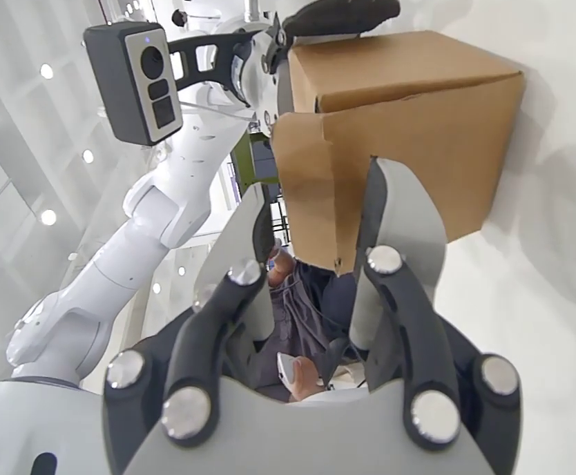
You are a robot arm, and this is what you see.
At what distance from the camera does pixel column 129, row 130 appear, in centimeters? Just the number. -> 20.8
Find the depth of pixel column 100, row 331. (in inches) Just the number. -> 22.5
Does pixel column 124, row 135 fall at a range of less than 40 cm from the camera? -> Yes.
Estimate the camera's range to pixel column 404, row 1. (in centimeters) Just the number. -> 17.0
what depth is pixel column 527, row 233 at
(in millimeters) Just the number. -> 127
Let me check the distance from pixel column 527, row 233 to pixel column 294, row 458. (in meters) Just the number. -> 0.125
